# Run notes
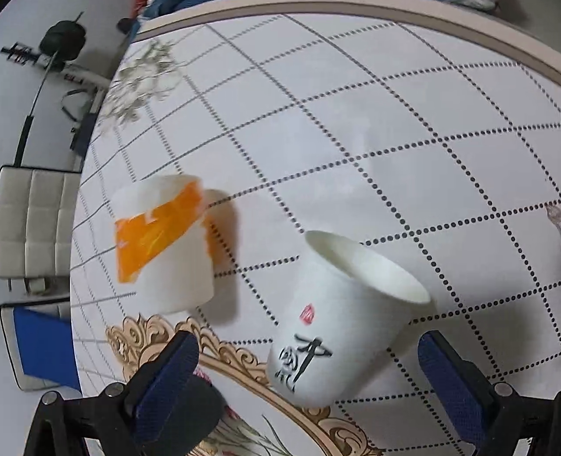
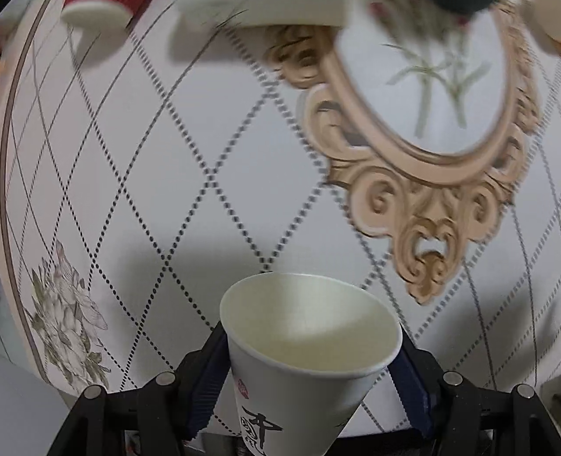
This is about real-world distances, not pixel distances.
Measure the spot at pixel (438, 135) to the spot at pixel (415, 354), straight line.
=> approximately 13.4 cm
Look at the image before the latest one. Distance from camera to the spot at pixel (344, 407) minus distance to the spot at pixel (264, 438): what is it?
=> approximately -2.9 cm
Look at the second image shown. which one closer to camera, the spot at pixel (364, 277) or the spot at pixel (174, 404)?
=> the spot at pixel (174, 404)
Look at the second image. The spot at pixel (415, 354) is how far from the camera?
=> approximately 8.3 cm
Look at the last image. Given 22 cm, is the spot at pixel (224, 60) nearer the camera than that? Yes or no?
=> yes
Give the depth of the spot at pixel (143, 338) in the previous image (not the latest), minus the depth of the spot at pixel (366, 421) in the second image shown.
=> 10.0 cm
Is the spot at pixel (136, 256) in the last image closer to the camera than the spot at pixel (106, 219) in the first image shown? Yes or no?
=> yes
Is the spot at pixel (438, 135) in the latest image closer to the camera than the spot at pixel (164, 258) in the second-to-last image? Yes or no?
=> yes
